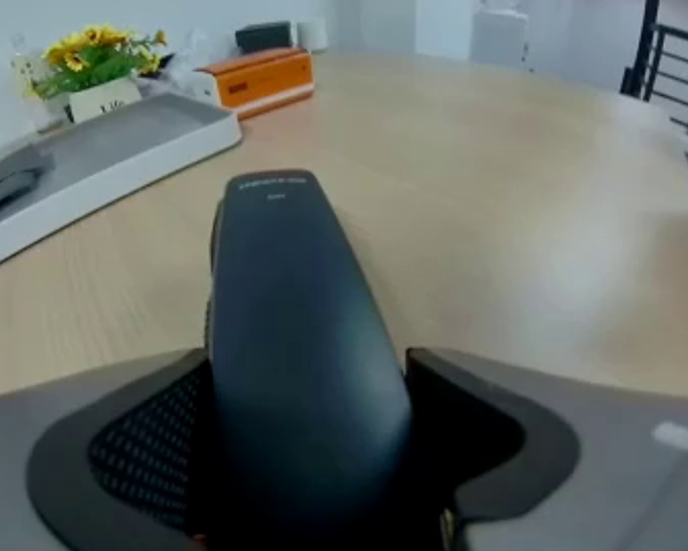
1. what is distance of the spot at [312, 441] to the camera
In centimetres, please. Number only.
8.8
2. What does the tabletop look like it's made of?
Light wood or wood-look laminate
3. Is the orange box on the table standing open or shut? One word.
Shut
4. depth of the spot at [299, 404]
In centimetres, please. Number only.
9.5
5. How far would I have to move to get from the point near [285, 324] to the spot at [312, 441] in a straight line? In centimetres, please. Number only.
3.9
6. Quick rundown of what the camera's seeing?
A long dark object sits between the gripper's jaws, above a large pale table. At the back left there's a grey tray with a white rim, a pot of yellow flowers, an orange box and a few small items. Part of a black railing shows at the top right.
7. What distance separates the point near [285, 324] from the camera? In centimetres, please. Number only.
10.9
